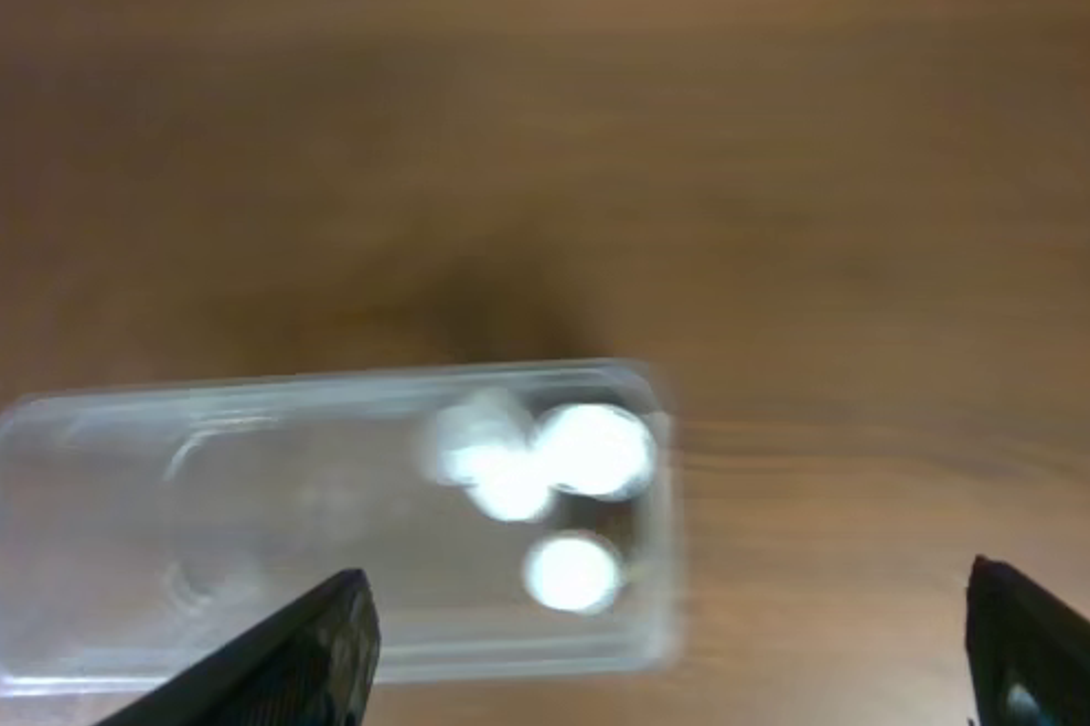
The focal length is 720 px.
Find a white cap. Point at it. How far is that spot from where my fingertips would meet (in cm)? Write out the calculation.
Where the fingertips would meet: pixel (640, 609), depth ≈ 9.5 cm
White cap: pixel (572, 577), depth ≈ 28.7 cm
Forward = object depth - fingertip depth = 28.7 - 9.5 = 19.2 cm
Right of the fingertips ≈ -2.8 cm
Down from the fingertips ≈ 5.8 cm
Straight-line distance = √(forward² + right² + down²) = √(19.2² + (-2.8)² + 5.8²) = 20.3 cm
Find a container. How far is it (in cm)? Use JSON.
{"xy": [179, 504], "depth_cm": 42.2}
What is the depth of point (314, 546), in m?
0.412
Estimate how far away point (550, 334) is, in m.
0.420
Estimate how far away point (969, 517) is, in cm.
38.8
